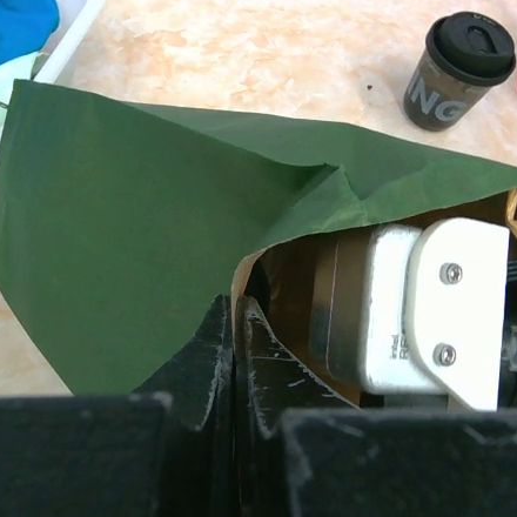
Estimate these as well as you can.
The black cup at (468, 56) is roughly 8cm across.
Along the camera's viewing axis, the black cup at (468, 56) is 47cm out.
